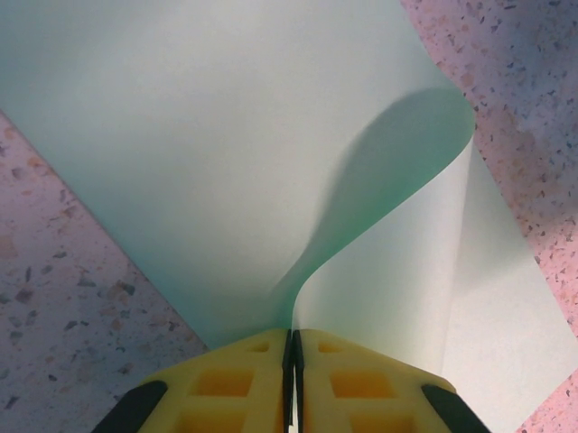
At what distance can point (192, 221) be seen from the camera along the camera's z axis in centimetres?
8.5

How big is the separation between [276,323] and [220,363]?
0.086 ft

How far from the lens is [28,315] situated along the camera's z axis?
0.078 m

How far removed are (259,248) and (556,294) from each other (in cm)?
10.5

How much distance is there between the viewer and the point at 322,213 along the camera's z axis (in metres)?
0.094

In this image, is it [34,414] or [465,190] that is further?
[465,190]

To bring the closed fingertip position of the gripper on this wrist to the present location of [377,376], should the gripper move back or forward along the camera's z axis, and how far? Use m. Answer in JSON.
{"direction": "back", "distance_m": 0.026}

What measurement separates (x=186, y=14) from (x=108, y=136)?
0.033 meters

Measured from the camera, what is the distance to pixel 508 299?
114 mm

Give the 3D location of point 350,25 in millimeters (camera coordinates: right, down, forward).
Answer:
(16, -50, 92)

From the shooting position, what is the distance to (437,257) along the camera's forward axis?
10.4cm

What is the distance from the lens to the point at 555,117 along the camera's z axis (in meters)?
0.112

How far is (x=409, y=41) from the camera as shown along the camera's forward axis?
0.317ft

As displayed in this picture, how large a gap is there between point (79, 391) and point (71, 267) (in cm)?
3.0

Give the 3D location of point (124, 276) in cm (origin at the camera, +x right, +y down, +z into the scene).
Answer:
(-3.9, 1.4, 8.2)

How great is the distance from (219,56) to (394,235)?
0.217 feet

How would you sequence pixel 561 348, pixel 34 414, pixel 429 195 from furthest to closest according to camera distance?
pixel 561 348 → pixel 429 195 → pixel 34 414

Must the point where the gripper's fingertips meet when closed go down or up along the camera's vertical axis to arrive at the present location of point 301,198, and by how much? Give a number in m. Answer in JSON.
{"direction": "up", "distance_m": 0.039}

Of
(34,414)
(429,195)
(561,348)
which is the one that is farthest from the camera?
(561,348)

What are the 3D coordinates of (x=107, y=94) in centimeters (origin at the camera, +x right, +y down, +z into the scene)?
(-4.1, -2.7, 7.8)

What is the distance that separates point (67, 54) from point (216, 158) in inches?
1.51

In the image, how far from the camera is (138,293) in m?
0.084

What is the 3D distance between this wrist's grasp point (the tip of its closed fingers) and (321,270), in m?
0.021

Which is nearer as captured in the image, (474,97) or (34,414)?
(34,414)

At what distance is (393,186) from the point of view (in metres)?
0.099

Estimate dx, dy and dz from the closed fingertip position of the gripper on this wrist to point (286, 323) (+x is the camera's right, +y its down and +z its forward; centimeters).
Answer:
(-0.2, -0.5, 0.1)

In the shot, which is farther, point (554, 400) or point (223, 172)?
point (554, 400)
